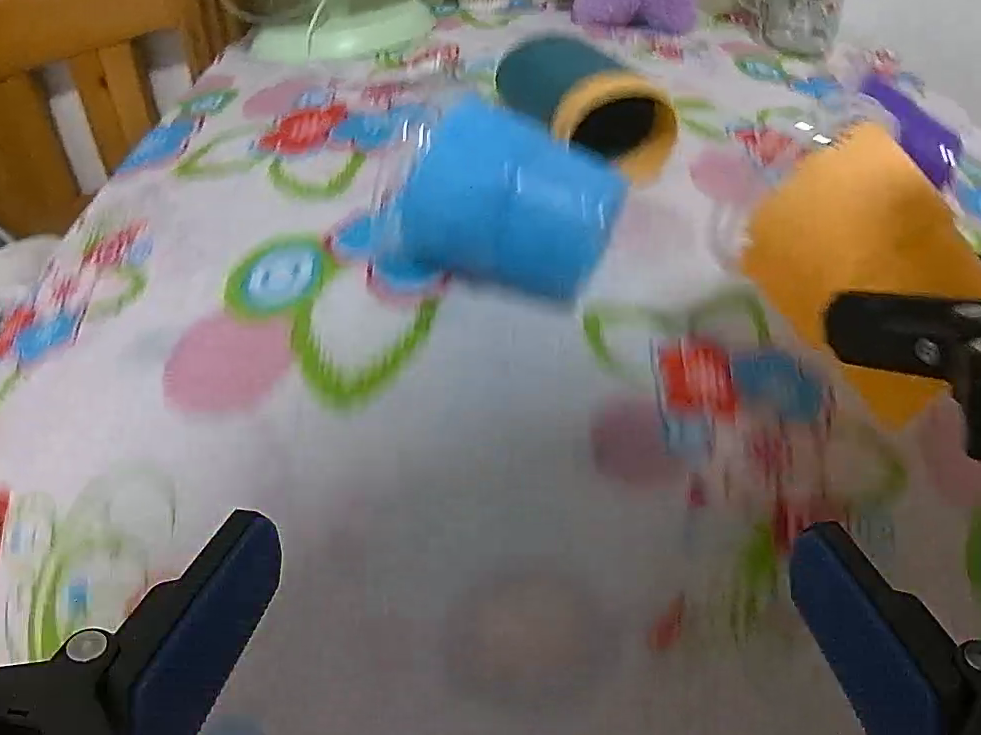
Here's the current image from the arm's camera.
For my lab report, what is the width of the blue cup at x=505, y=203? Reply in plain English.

To fit around the blue cup at x=505, y=203, the fingers should spread 2.9 in.

